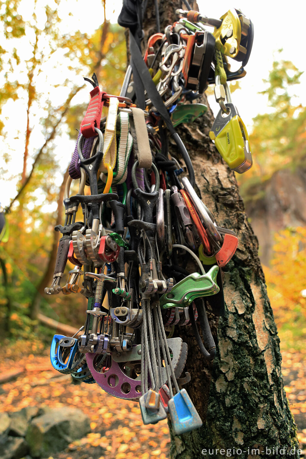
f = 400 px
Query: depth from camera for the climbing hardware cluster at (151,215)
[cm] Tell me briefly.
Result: Maybe 52.7 centimetres.
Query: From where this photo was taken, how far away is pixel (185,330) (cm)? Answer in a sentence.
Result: I'd say 65.6 centimetres.
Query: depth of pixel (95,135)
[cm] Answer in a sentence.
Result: The depth is 55.7 centimetres.
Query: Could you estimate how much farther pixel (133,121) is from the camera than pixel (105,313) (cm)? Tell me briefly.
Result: Around 9.0 centimetres, I think.
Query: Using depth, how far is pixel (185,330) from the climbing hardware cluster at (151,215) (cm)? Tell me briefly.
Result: Estimated: 23.3 centimetres.
